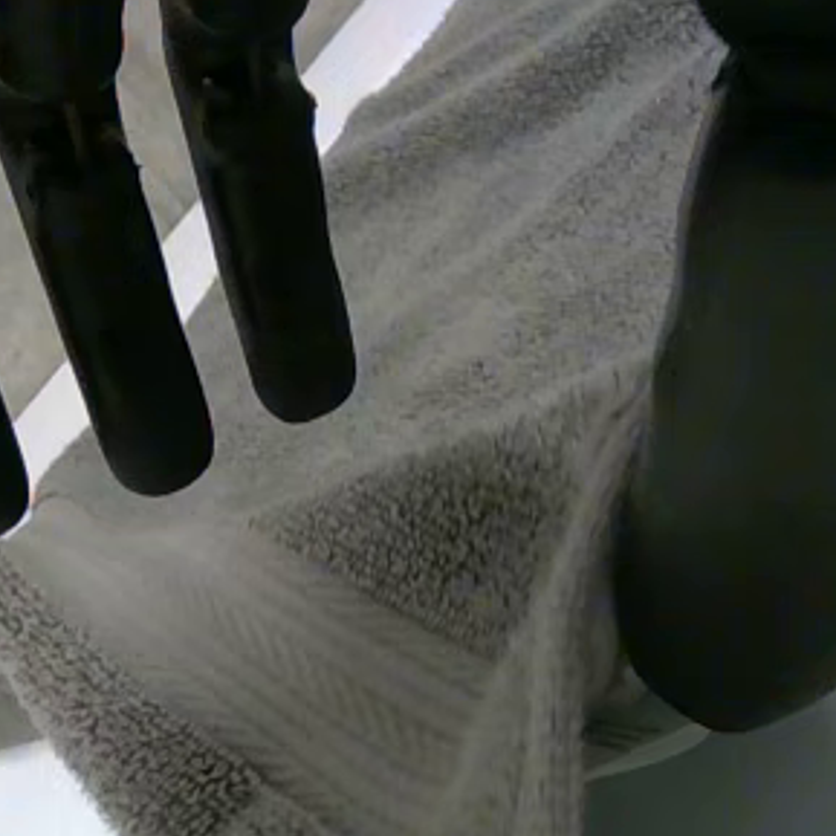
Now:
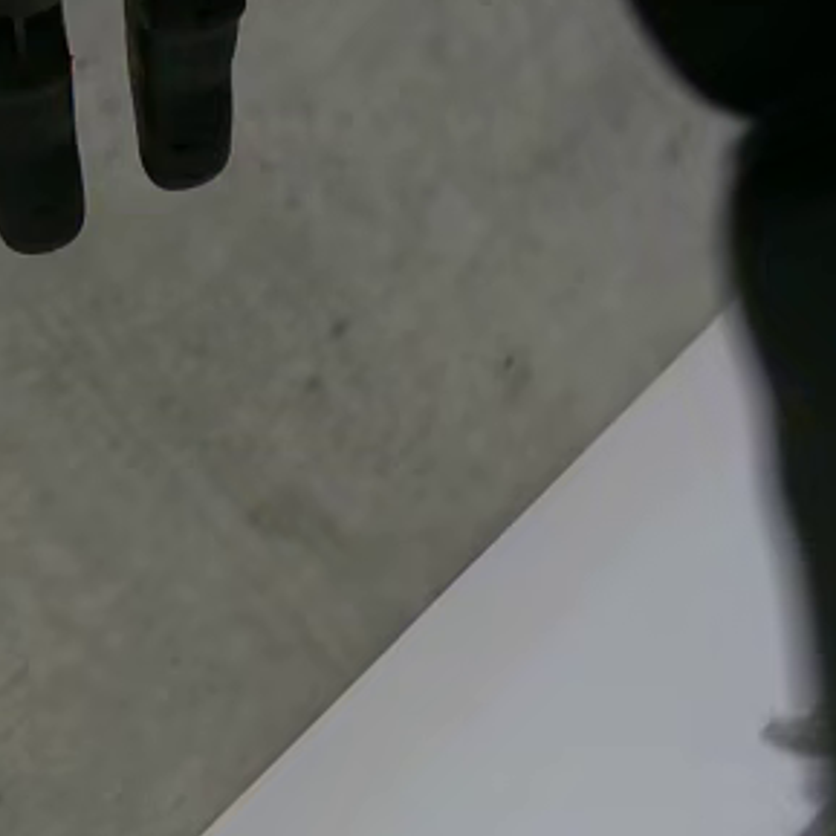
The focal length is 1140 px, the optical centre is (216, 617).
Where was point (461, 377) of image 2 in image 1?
out of view
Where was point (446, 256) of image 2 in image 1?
out of view
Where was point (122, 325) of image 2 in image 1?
out of view
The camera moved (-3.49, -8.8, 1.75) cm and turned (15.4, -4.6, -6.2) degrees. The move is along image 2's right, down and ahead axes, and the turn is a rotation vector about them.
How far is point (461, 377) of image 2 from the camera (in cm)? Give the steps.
In image 1: out of view, so can't triangulate
Depth ≈ 72.8 cm
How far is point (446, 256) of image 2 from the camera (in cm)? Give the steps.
In image 1: out of view, so can't triangulate
Depth ≈ 72.4 cm
